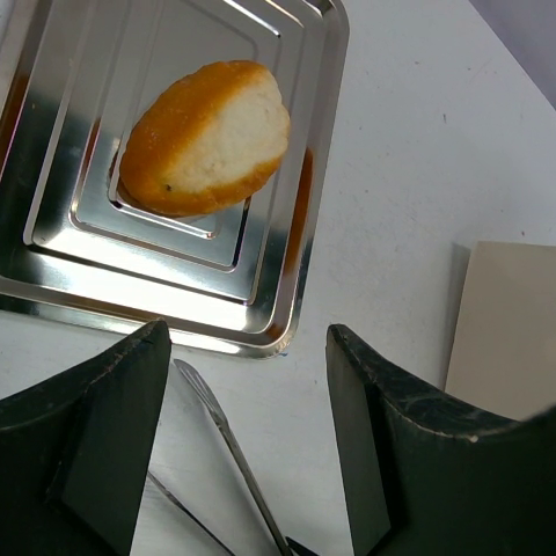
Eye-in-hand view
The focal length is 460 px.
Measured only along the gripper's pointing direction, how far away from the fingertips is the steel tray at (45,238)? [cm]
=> Approximately 12.9cm
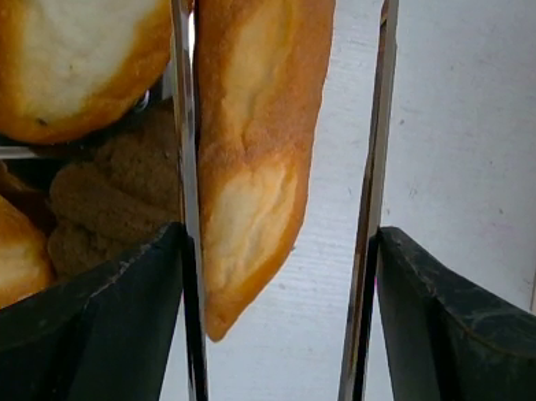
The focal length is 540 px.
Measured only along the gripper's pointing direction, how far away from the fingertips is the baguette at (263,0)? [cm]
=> Approximately 13.4cm
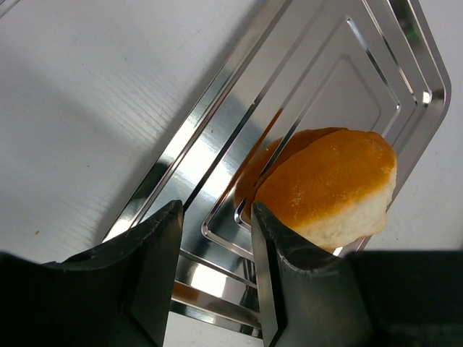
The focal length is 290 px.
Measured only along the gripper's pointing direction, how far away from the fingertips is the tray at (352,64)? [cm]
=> Approximately 16.7cm
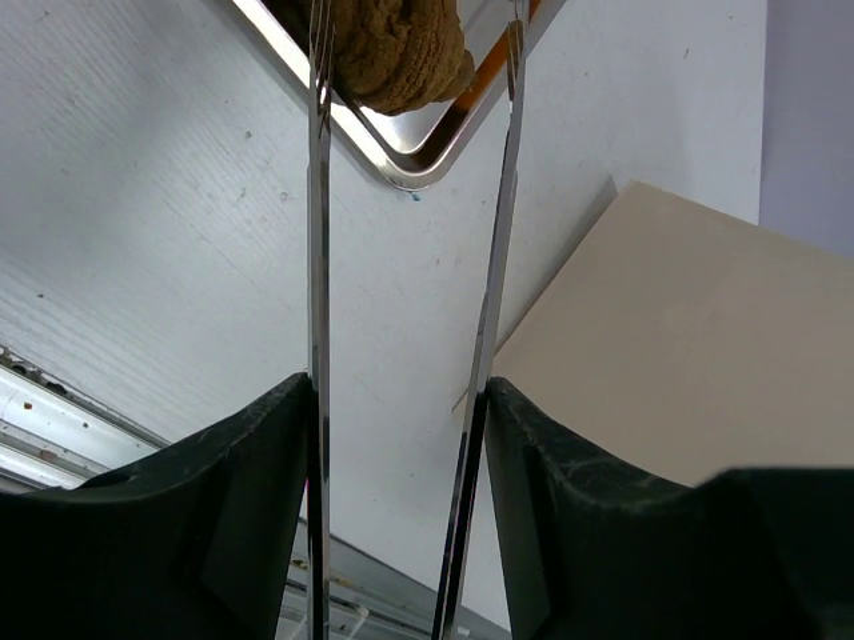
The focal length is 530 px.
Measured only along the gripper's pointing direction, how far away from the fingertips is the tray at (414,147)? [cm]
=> Approximately 19.9cm
